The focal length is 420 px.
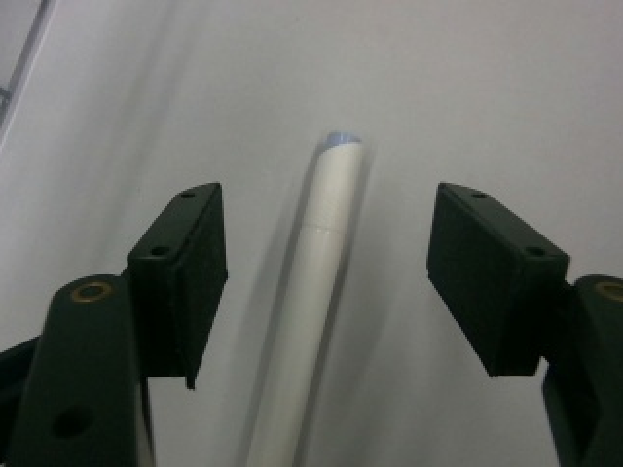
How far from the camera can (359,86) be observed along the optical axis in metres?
0.13

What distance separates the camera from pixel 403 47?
0.442ft

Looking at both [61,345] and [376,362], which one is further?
[376,362]

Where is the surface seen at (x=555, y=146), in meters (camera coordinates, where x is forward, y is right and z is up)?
(0.133, 0.076, 0.027)

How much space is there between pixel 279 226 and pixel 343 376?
1.90 inches

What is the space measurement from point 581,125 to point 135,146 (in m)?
0.14

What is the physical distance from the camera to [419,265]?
0.13 m

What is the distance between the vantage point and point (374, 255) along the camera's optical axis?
0.13 m

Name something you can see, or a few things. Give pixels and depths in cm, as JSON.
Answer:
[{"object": "pen", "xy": [316, 283], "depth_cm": 11.6}]

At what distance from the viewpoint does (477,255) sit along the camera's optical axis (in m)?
0.08

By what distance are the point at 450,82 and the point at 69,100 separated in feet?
0.40

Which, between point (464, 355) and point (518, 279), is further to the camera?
point (464, 355)

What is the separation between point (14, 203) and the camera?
127mm

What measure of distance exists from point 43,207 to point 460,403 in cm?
13.9

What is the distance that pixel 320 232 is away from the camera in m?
0.12

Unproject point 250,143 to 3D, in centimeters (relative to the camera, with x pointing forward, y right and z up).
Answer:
(13.1, -1.9, 2.8)

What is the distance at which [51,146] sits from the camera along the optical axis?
0.423 ft

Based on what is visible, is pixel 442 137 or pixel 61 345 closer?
pixel 61 345
